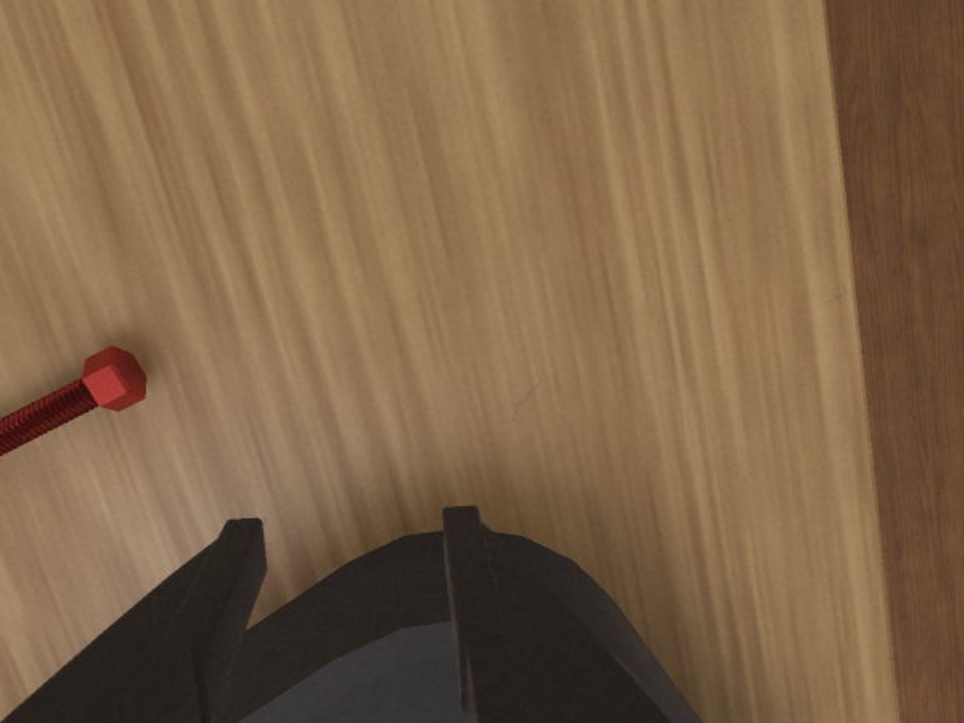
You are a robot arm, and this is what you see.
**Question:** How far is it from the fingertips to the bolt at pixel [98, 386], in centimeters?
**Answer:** 8.5 centimeters

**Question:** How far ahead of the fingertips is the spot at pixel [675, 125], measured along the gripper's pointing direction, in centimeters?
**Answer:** 7.0 centimeters

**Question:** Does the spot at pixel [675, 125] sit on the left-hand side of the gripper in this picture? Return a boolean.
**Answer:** false

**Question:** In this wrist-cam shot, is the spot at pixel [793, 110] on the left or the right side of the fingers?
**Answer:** right

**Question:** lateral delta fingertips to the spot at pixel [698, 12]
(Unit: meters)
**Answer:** right by 0.073 meters

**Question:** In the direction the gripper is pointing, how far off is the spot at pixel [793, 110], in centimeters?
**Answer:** 7.0 centimeters

